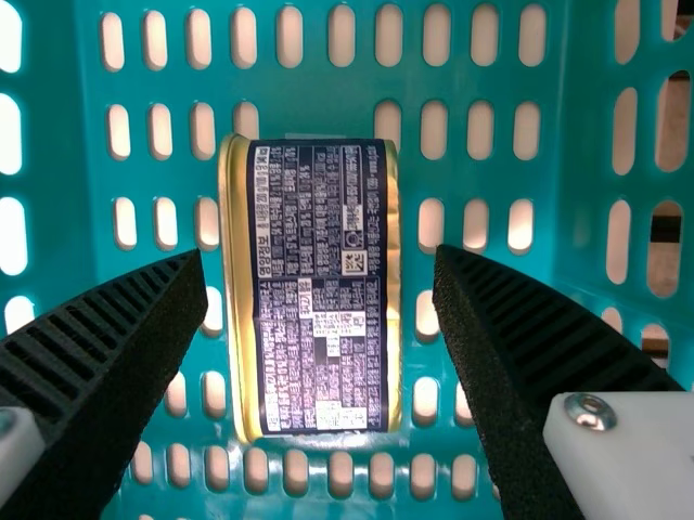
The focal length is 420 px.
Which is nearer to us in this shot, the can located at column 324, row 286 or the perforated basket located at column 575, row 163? The can
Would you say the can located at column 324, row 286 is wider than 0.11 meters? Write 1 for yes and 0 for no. 0
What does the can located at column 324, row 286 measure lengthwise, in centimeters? 8.9 centimeters
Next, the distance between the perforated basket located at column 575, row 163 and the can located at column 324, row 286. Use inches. 4.3 inches
